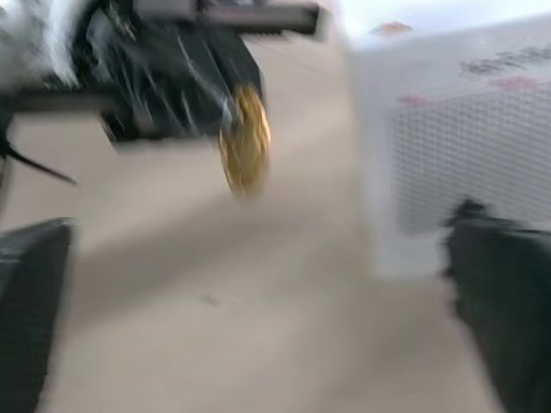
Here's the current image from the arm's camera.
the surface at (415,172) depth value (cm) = 29.0
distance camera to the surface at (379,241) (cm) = 31.6
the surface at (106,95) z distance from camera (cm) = 17.5
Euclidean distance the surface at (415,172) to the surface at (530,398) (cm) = 21.5
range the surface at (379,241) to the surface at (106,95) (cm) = 18.8
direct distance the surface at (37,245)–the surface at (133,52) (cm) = 10.8
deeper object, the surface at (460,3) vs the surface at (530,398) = surface at (460,3)
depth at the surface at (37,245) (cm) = 8.0
